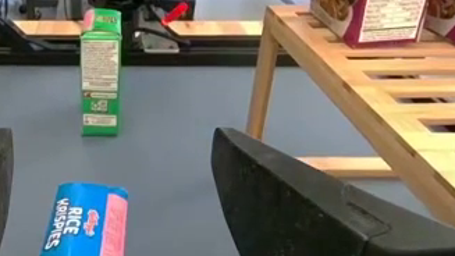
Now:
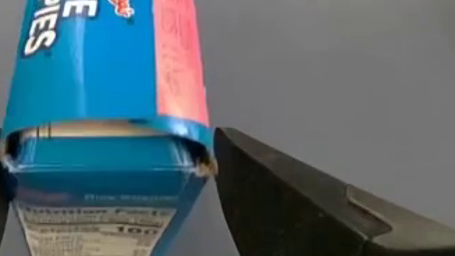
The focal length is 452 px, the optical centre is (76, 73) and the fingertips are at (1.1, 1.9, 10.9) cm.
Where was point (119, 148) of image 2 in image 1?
out of view
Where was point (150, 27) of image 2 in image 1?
[100, 240]
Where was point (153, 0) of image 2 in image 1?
[103, 229]
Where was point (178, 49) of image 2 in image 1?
[112, 251]
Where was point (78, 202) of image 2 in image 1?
out of view
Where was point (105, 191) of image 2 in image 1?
out of view
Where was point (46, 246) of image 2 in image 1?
out of view
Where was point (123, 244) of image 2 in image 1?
out of view
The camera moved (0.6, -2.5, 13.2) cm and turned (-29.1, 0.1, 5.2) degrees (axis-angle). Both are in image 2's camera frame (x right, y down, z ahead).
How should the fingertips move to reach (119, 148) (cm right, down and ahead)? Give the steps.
Match in image 1: out of view, so can't triangulate
Estimated depth ≈ 8.3 cm
Right of the camera = (x - centre x) · depth / focal length = (119 - 76) · 8.3 / 452 = 0.8 cm
Down from the camera = (y - centre y) · depth / focal length = (148 - 73) · 8.3 / 452 = 1.4 cm
From the fingertips = (right, down, depth) - fingertips = (0.8, 1.4, 8.3) - (1.1, 1.9, 10.9) = (-0.3, -0.5, -2.6) cm
If I closed now, would that point be between the fingertips? maybe
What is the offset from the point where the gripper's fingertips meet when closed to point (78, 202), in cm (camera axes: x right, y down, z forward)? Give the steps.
Match in image 1: out of view, so can't triangulate
Estimated depth ≈ 9.6 cm
Right of the camera = (x - centre x) · depth / focal length = (78 - 76) · 9.6 / 452 = 0.0 cm
Down from the camera = (y - centre y) · depth / focal length = (202 - 73) · 9.6 / 452 = 2.7 cm
From the fingertips = (right, down, depth) - fingertips = (0.0, 2.7, 9.6) - (1.1, 1.9, 10.9) = (-1.1, 0.8, -1.3) cm
If I closed now, would that point be between the fingertips? yes
